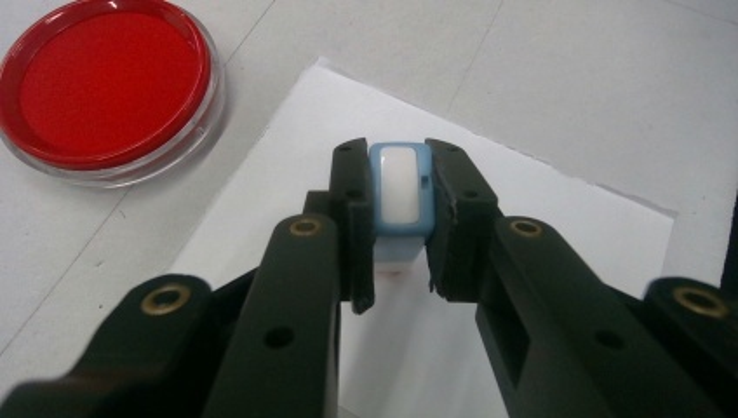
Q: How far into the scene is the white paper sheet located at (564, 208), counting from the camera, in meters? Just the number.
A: 0.136
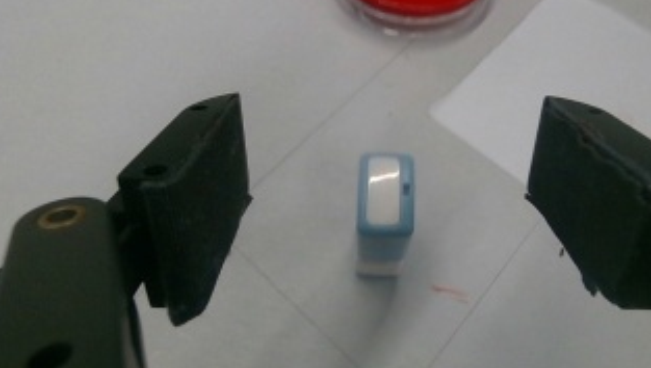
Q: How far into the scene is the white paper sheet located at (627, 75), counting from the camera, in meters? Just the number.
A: 0.191
